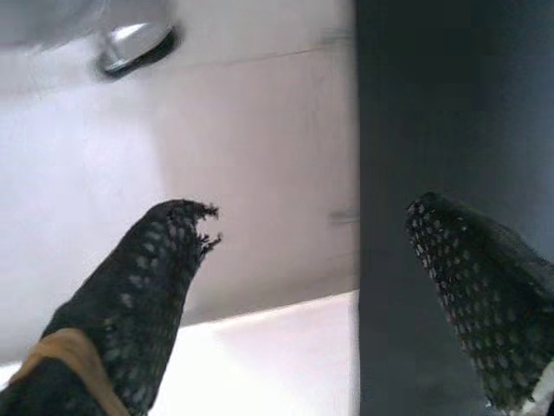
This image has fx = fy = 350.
the spot at <138, 263> or the spot at <38, 95> nearer to camera
Reply in plain English.
Going with the spot at <138, 263>.

If I'm looking through this camera, how far away is the spot at <519, 302>? Reply in plain English.
About 6.1 cm from the camera.

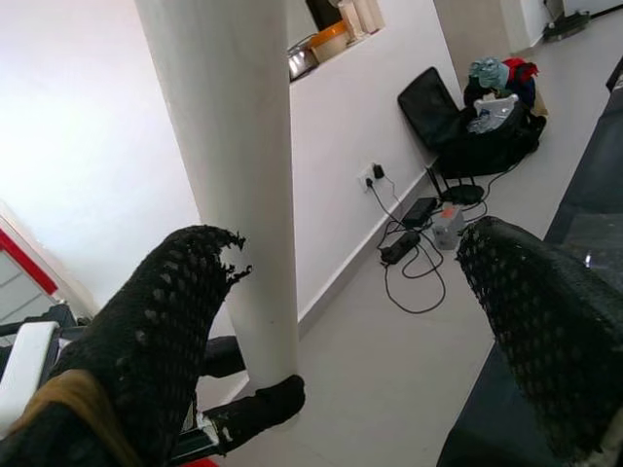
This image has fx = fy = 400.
the spot at <559, 228> or the spot at <168, 348> nearer to camera
Reply in plain English.
Going with the spot at <168, 348>.

If I'm looking through this camera, how far away is the spot at <132, 368>? Reply in plain English.
About 6.5 cm from the camera.

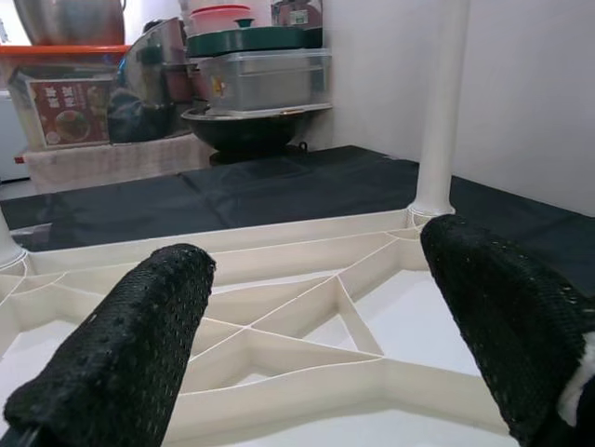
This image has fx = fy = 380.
the spot at <110, 313> or the spot at <46, 40> nearer to camera
Reply in plain English.
Going with the spot at <110, 313>.

If I'm looking through this camera, how far away is the spot at <147, 217>? Reply in plain English.
About 54.7 cm from the camera.

